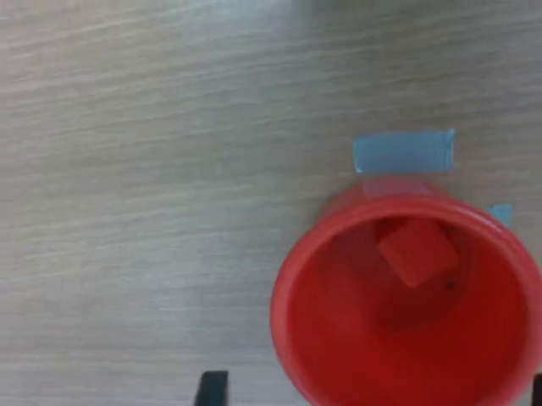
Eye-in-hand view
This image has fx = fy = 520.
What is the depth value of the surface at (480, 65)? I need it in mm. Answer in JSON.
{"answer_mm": 222}
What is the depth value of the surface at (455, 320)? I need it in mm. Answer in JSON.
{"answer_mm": 240}
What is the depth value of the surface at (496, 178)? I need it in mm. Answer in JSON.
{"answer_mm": 235}
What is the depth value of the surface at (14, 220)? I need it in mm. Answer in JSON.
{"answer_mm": 280}
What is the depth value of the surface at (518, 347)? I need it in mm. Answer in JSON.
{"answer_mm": 185}
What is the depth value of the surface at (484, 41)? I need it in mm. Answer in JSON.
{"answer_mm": 220}
